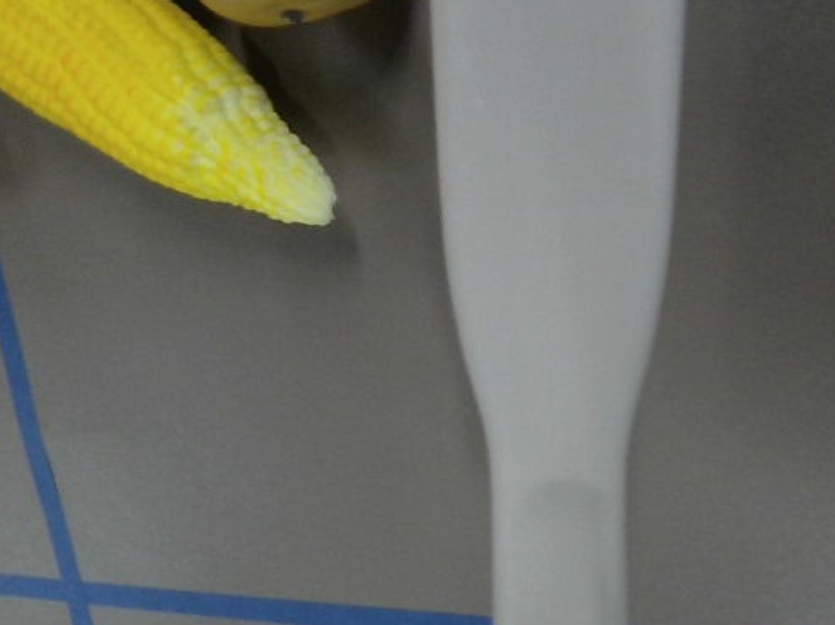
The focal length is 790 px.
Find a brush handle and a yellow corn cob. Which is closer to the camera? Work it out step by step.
Brush handle: pixel (554, 26), depth: about 12.6 cm
Yellow corn cob: pixel (51, 19), depth: about 19.7 cm
Depths: 12.6 < 19.7
Closer to the camera: brush handle
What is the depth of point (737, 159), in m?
0.200
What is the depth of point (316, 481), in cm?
26.6
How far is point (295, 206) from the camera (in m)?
0.203
